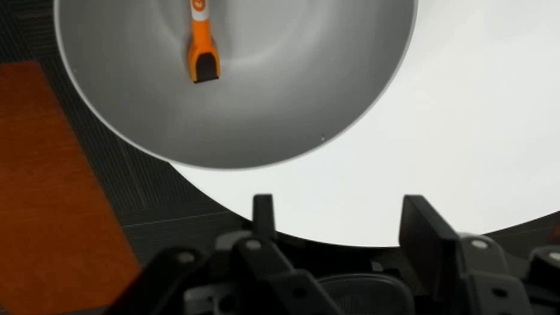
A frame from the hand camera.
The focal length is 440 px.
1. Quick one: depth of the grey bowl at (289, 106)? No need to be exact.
Roughly 32 cm
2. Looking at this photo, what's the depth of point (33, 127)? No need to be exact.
Roughly 119 cm
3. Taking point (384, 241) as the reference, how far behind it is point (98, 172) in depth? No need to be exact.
Roughly 83 cm
